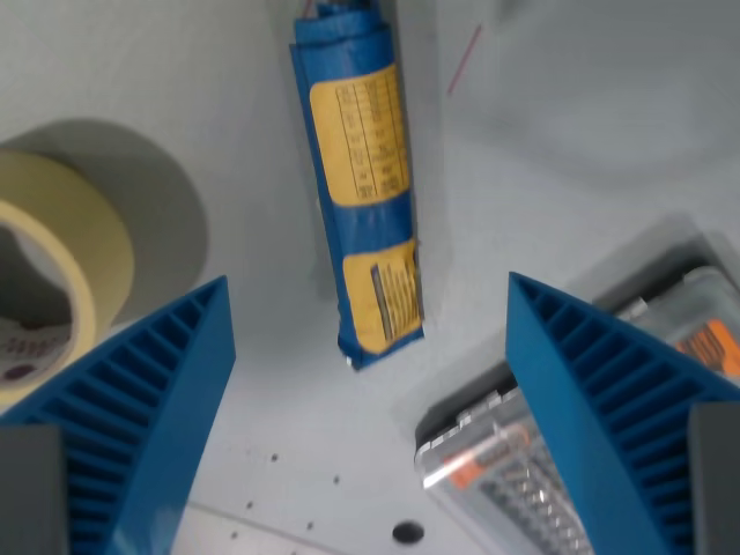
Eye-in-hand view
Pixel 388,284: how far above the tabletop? 2.8 centimetres
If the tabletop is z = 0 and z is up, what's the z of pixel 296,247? 0.0 centimetres
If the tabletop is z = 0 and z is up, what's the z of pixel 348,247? 2.7 centimetres
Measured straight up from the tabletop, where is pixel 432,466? 1.7 centimetres
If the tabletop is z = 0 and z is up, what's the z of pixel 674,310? 1.8 centimetres
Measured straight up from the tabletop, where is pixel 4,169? 2.5 centimetres
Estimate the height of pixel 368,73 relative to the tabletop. 3.0 centimetres
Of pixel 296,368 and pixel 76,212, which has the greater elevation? pixel 76,212
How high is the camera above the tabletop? 29.6 centimetres
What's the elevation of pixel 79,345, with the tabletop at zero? 4.9 centimetres
